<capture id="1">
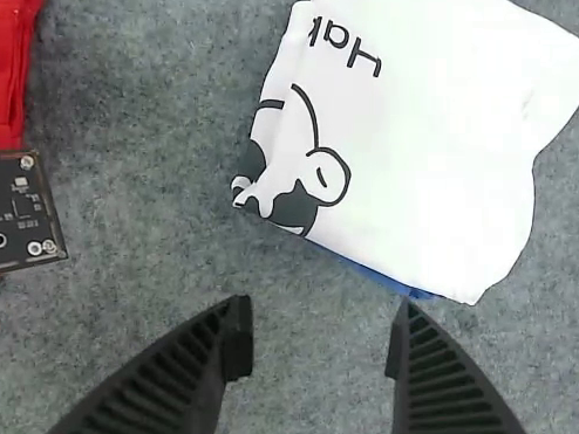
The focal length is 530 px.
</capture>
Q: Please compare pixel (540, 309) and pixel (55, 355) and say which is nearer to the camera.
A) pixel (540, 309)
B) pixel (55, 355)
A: B)
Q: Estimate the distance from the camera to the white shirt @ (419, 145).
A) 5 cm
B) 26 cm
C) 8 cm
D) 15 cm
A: B)
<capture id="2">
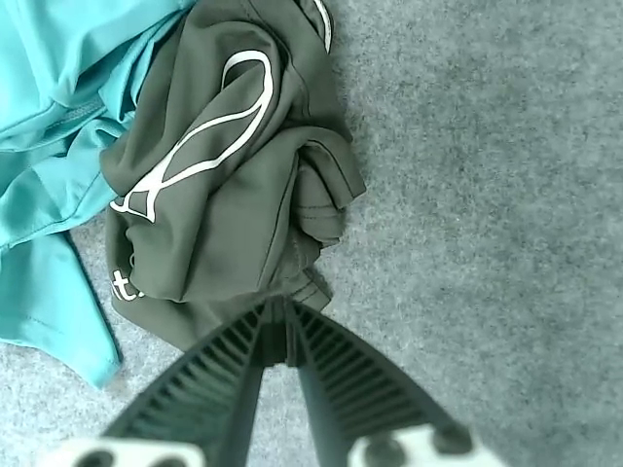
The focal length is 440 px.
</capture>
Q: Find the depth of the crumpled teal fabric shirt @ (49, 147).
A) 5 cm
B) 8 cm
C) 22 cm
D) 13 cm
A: C)
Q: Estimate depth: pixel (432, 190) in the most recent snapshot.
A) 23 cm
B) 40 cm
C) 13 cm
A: A)
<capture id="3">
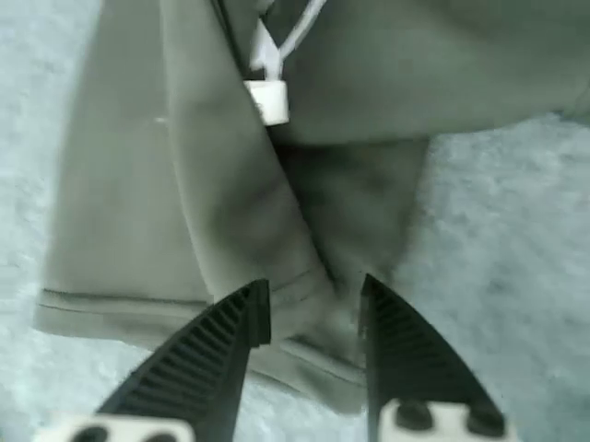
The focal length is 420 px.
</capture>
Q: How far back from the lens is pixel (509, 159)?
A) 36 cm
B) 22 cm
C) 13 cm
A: C)
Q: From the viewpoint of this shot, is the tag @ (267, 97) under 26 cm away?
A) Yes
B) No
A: A)
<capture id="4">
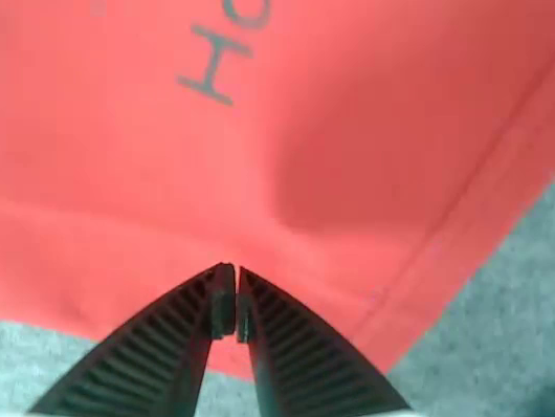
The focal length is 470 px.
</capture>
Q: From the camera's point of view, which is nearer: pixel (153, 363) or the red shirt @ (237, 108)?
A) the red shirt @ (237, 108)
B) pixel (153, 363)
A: B)
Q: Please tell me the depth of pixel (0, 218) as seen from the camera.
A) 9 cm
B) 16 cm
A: B)
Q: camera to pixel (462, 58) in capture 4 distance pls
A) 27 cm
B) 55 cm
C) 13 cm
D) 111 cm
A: C)
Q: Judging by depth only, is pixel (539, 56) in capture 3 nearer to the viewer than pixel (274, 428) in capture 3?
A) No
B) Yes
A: B)
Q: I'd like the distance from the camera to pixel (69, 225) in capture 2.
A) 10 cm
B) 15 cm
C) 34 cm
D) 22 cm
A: D)
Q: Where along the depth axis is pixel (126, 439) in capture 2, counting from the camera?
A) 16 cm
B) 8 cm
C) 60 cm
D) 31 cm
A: B)
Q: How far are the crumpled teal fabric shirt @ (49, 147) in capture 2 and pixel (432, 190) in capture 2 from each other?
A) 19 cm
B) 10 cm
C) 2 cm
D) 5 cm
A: A)
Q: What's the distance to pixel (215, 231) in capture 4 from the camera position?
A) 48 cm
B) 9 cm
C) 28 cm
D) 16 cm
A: D)
